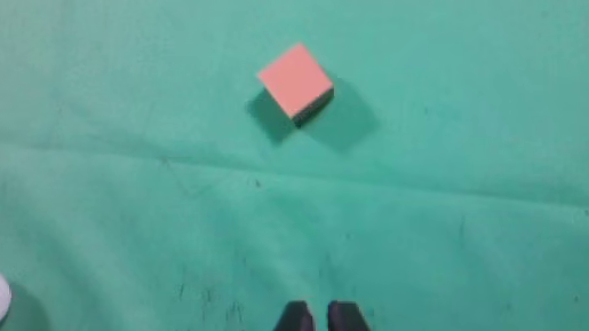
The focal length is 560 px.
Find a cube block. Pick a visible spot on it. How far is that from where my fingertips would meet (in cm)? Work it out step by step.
Where the fingertips would meet: at (316, 303), depth: about 12.1 cm
Cube block: at (294, 81), depth: about 30.6 cm
Ahead = object depth - fingertip depth = 30.6 - 12.1 = 18.5 cm
Right of the fingertips: about -1.4 cm
Down from the fingertips: about -8.2 cm
Distance = sqrt(ahead^2 + right^2 + down^2) = sqrt(18.5^2 + (-1.4)^2 + (-8.2)^2) = 20.3 cm
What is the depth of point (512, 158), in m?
0.32
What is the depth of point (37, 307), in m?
0.33
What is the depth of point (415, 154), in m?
0.33
